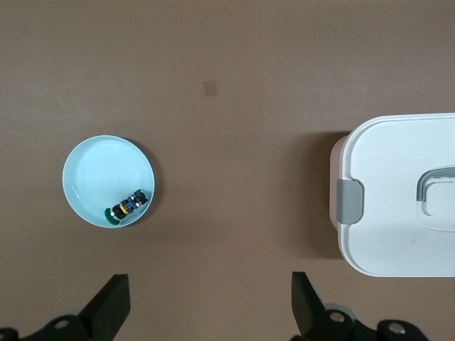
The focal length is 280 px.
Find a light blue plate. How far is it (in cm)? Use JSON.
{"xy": [106, 168], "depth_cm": 55.4}
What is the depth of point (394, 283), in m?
0.564
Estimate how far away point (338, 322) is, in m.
0.100
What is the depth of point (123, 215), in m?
0.533
